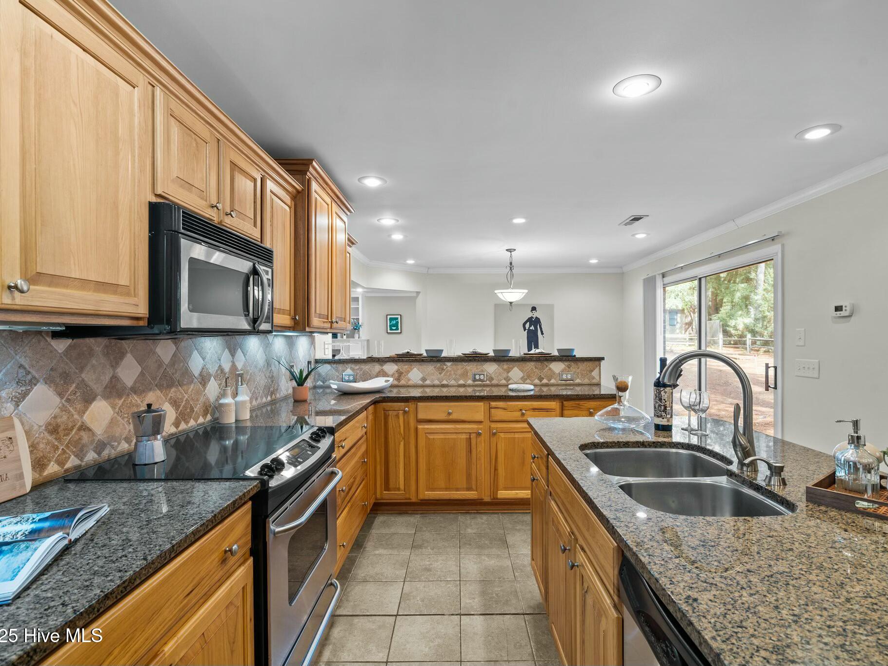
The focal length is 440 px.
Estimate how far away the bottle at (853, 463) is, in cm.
120.0
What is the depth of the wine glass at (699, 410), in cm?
201.0
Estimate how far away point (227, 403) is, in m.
2.240
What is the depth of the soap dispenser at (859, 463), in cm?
120.0
